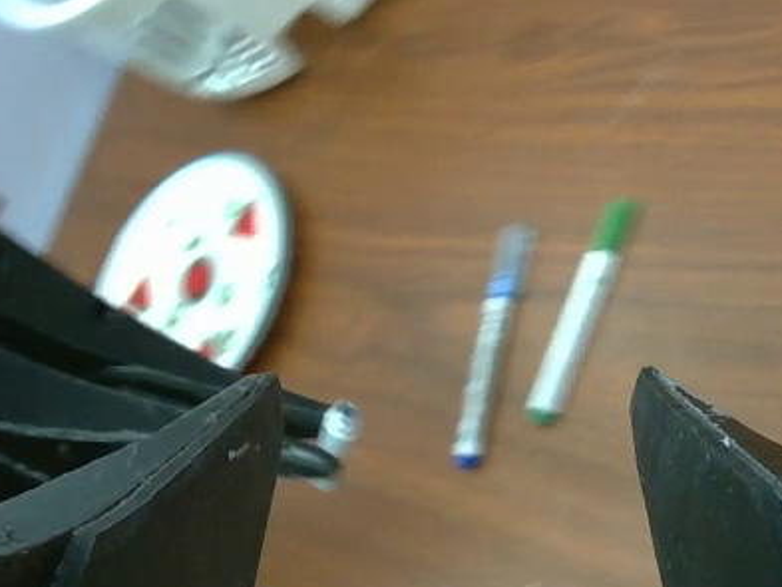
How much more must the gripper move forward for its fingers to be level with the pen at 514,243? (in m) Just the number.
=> 0.217
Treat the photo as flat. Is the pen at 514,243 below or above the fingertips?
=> above
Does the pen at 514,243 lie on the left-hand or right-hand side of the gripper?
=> right
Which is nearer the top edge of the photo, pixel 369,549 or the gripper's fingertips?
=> the gripper's fingertips
